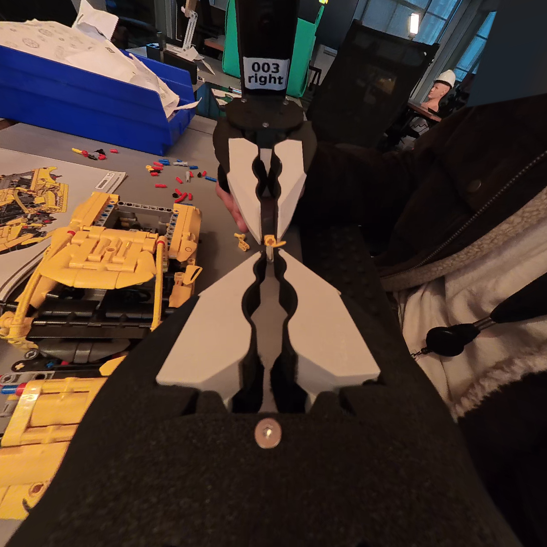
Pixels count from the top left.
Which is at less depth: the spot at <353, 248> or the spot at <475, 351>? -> the spot at <475, 351>
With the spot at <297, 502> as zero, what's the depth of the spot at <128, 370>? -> 2.6 centimeters
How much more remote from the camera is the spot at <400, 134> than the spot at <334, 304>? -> 302.9 centimeters
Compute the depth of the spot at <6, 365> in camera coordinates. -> 16.7 centimeters
